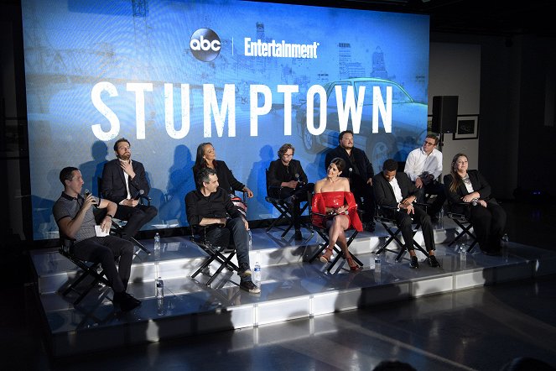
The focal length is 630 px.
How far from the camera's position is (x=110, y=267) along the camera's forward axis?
17.4 feet

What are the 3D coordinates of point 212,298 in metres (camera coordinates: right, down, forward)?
(-0.59, 1.01, 5.65)

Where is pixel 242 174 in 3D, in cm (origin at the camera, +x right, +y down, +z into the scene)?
(-45, -14, 802)

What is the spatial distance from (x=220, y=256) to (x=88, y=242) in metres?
1.27

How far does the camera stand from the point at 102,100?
23.3 ft

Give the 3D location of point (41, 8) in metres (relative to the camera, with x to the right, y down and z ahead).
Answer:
(-2.51, -1.88, 6.71)

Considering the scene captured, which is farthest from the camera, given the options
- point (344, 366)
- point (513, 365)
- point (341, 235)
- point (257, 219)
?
point (257, 219)

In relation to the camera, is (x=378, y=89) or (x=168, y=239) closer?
(x=168, y=239)

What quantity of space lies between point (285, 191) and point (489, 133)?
222 inches

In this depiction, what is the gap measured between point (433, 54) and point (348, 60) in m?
2.73

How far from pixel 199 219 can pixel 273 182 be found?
5.34 ft

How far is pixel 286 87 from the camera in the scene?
8.19 meters

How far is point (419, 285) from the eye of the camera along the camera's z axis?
248 inches

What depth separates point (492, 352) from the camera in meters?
4.83

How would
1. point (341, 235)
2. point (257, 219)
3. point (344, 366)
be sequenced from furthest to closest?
point (257, 219) → point (341, 235) → point (344, 366)

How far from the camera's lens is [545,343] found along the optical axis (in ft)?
16.5

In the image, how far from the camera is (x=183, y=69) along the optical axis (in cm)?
752

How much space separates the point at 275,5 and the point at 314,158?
2.05 metres

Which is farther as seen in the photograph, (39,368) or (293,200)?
(293,200)

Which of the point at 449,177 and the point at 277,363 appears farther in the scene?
the point at 449,177

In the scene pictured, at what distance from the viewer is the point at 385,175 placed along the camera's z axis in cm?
704

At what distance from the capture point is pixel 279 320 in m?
5.59

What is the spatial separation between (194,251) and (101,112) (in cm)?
190
